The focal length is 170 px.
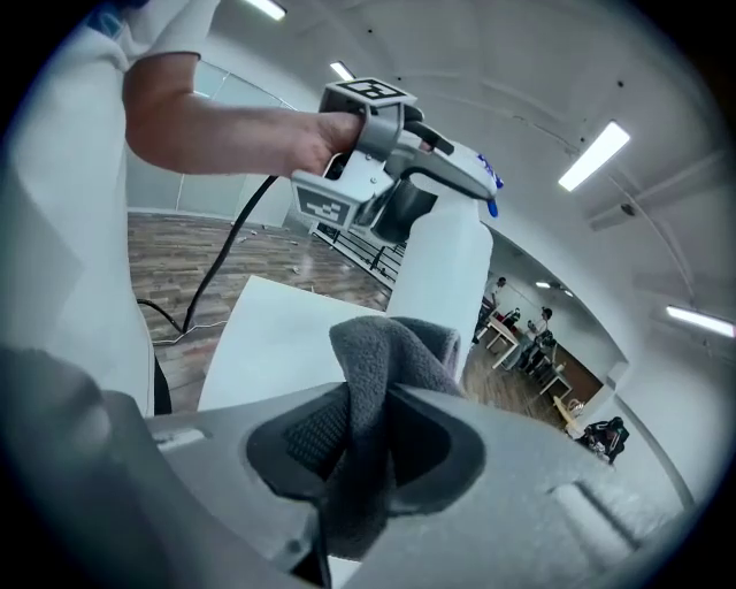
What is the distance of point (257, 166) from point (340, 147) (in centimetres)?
6.9

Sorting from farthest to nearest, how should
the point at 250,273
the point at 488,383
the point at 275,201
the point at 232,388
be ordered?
the point at 275,201 → the point at 488,383 → the point at 250,273 → the point at 232,388

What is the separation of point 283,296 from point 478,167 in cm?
58.0

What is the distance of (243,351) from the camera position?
0.314 metres

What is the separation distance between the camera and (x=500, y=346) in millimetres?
3803

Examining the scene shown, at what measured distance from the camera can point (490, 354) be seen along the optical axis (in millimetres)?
3642

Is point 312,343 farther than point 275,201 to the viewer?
No

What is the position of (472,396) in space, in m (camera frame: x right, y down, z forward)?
(1.304, 1.295, 1.863)

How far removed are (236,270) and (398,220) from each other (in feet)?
6.886

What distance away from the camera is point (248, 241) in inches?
91.56

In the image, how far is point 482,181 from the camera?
0.414ft

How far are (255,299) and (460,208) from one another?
53.1 centimetres

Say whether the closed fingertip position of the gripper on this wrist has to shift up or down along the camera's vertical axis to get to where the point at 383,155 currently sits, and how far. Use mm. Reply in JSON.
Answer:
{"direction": "up", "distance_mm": 160}

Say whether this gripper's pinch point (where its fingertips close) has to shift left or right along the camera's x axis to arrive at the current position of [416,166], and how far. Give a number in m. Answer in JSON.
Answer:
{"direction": "right", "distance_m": 0.047}

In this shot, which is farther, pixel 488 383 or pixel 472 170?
pixel 488 383

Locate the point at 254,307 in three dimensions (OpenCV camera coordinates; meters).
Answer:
(-0.319, 0.035, 0.431)

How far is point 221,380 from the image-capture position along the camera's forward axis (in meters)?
0.241

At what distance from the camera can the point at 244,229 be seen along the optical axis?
2.591 meters

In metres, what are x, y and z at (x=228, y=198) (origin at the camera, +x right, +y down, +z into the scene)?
(-2.525, -1.725, 2.360)

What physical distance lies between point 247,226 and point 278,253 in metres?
1.160

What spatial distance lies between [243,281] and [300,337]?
5.262 feet

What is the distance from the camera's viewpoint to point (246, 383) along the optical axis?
0.266 metres

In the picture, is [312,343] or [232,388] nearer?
[232,388]

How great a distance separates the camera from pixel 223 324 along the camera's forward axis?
1069 mm

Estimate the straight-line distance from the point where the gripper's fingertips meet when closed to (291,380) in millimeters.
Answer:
297

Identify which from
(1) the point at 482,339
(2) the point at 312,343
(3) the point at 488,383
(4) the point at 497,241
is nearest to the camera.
(2) the point at 312,343

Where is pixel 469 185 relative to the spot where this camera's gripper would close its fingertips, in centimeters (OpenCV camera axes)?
(9.7, -15.2, 2.3)
